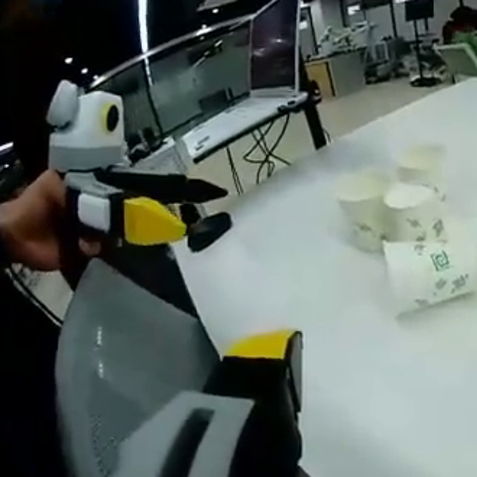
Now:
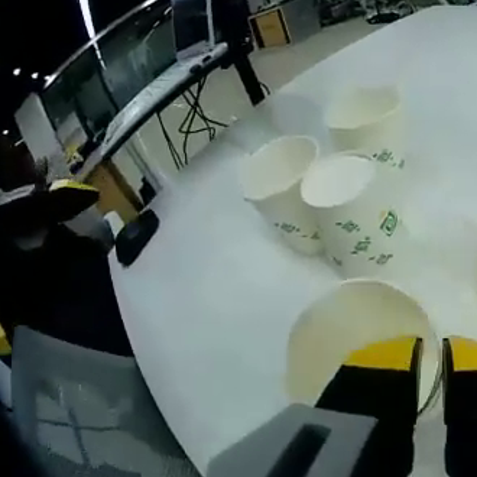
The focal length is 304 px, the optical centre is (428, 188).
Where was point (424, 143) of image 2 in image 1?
[460, 189]
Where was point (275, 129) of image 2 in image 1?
[341, 168]
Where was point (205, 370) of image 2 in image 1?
[275, 324]
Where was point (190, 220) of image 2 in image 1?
[266, 224]
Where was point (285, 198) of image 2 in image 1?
[368, 205]
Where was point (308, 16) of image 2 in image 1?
[354, 72]
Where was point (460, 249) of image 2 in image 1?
out of view
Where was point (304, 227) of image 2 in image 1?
[376, 228]
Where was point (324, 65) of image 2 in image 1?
[379, 123]
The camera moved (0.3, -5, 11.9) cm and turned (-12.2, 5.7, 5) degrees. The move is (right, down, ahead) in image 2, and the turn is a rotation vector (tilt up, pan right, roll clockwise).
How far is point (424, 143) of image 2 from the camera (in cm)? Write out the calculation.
Match in image 1: (460, 189)
Lens distortion: small
With the camera's turn undone = (460, 189) rotated by (12.2, -5.7, -5) degrees = (427, 122)
Disparity in y = 122 - 143 = -21 px
Pixels from centre = 122 - 188 = -66 px
Depth = (focal length * move down - pixels from centre * move ahead) / disparity = (304 * (-5) - (-66) * 11.9) / (-21) = (-1520 - (-785.4)) / (-21) = -734.6 / (-21) = 35.0 cm
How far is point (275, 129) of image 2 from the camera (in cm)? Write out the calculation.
Match in image 1: (341, 168)
Lens distortion: too large to triangulate
Depth by eye ~ 43.6 cm
